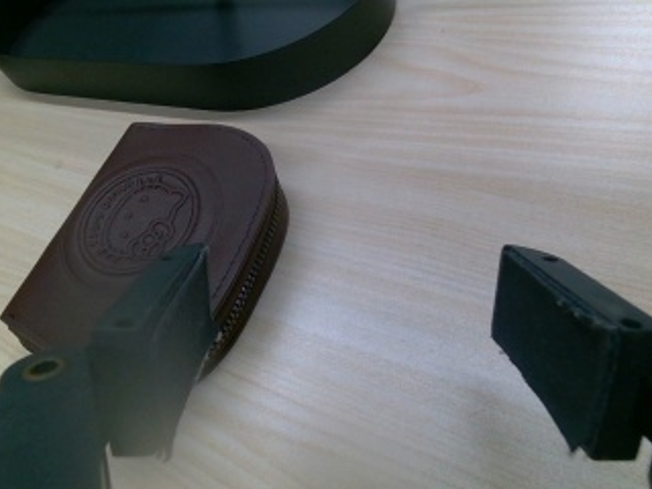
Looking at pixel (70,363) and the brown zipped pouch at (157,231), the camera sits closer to pixel (70,363).
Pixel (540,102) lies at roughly 191 millimetres from the camera.
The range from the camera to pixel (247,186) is 166 millimetres.
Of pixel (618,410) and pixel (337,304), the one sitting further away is pixel (337,304).
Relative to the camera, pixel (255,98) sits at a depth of 223 millimetres.
